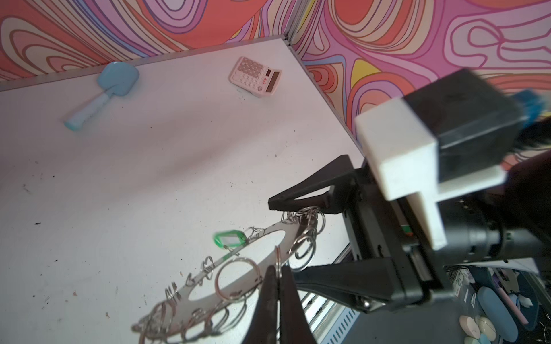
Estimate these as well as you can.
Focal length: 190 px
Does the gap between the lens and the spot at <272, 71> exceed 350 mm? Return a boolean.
true
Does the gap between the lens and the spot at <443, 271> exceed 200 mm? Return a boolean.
false
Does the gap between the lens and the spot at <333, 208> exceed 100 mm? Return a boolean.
true
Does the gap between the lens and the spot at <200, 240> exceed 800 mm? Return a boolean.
false
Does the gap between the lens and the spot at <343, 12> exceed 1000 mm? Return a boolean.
false
